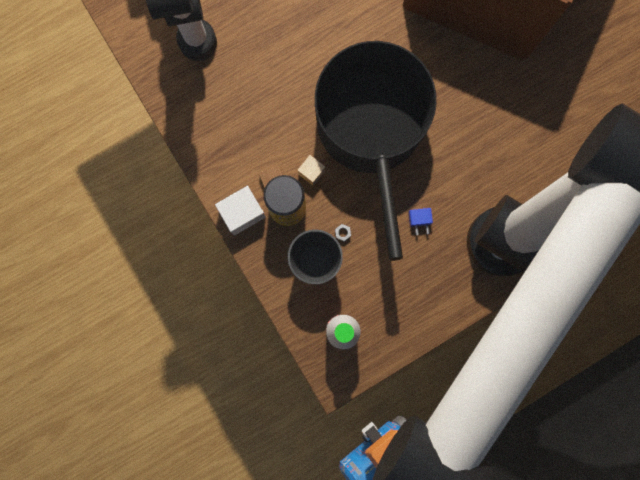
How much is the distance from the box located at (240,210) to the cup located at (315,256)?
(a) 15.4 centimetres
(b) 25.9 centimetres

(a) 15.4 centimetres

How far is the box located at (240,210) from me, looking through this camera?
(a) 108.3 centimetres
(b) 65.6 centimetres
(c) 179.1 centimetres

(a) 108.3 centimetres

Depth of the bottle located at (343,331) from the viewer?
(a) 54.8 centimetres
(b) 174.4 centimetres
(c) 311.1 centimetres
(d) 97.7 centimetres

(d) 97.7 centimetres

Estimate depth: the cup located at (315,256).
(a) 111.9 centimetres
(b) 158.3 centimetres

(a) 111.9 centimetres

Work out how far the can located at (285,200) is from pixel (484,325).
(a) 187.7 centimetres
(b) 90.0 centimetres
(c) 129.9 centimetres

(b) 90.0 centimetres

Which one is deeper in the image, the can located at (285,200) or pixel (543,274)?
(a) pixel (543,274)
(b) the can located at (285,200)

(b) the can located at (285,200)

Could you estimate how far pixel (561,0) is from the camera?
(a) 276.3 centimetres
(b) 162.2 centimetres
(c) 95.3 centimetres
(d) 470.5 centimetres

(c) 95.3 centimetres

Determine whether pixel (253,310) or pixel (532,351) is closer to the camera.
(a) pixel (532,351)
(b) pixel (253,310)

(a) pixel (532,351)

